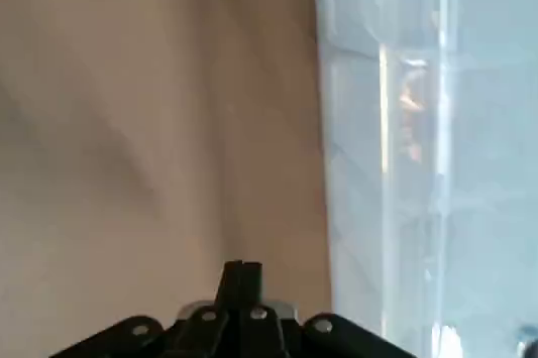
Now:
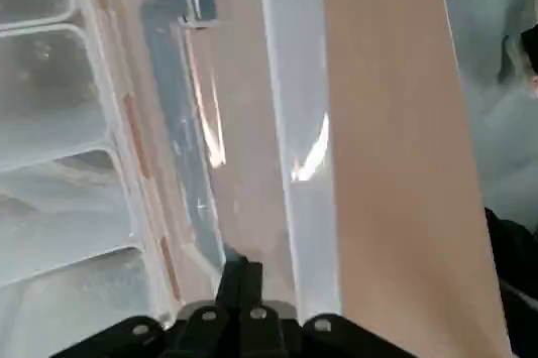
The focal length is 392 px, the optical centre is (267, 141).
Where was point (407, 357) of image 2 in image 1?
on the gripper
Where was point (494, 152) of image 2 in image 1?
out of view
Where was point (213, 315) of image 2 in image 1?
on the gripper
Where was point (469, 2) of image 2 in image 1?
out of view
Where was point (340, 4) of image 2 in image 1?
out of view
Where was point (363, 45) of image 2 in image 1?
out of view
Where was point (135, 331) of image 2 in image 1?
on the gripper
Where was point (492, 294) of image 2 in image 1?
out of view
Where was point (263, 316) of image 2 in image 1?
on the gripper
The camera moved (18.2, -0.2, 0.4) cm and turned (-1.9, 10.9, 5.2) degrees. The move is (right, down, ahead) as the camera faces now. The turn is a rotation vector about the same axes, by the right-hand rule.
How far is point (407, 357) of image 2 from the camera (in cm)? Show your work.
Same point in image 1: it moves with the camera, so can't triangulate
Estimated depth ≈ 8.9 cm
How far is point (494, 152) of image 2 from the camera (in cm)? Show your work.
Same point in image 1: out of view, so can't triangulate
Estimated depth ≈ 160.4 cm
